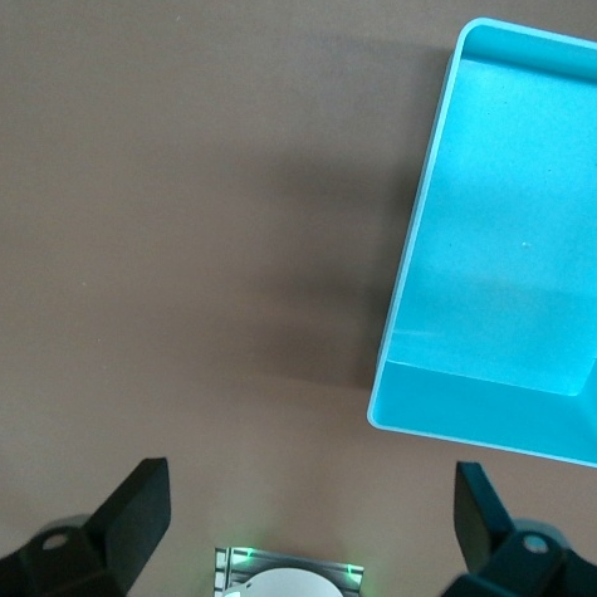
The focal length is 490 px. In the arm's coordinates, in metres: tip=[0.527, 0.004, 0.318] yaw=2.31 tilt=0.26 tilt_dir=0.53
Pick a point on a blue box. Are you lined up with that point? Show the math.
Blue box: at (573, 257)
Spot straight below the gripper: (352, 236)
Offset right in the image ≈ 0.213 m
Offset up in the image ≈ -0.019 m
Image right, in the arm's axes = (cos(yaw), sin(yaw)) = (cos(2.31), sin(2.31)) = (-0.674, 0.739)
Image up, in the arm's axes = (-sin(yaw), cos(yaw)) = (-0.739, -0.674)
Move = offset right × image right + offset up × image up = 0.213 × (-0.674, 0.739) + (-0.019) × (-0.739, -0.674) = (-0.130, 0.170) m
Goal = tip + move = (0.527, 0.004) + (-0.130, 0.170) = (0.397, 0.174) m
Distance to move = √((-0.130)² + 0.170²) = 0.214 m
Lined up (within 0.02 m)? 0.214 ≥ 0.02, so no
